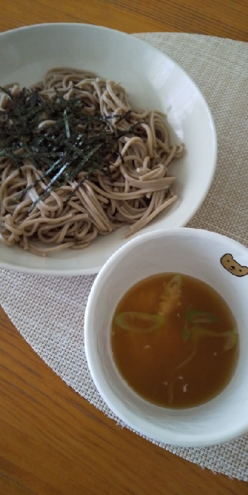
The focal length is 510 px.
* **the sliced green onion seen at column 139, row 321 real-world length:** 32 mm
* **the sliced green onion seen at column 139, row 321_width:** 12 mm
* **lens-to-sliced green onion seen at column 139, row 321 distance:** 326 mm
